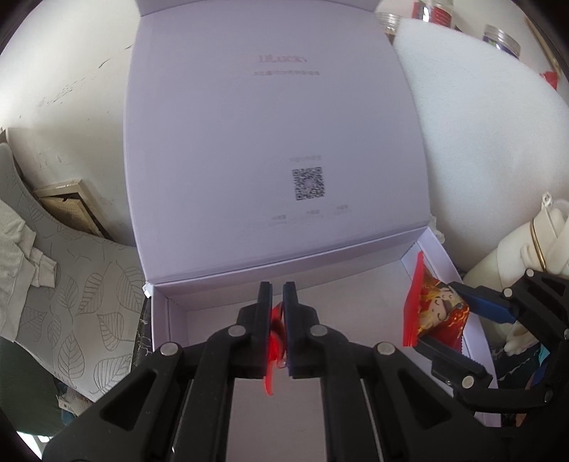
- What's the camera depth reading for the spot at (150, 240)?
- 11.7 centimetres
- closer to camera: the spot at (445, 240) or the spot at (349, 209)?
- The spot at (349, 209)
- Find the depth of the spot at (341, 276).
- 18.3 centimetres
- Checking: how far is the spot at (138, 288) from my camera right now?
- 45.7 centimetres
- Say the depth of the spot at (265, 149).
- 12.3 centimetres
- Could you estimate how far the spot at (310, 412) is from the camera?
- 11.8 centimetres
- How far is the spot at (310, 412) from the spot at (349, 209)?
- 15.3 centimetres
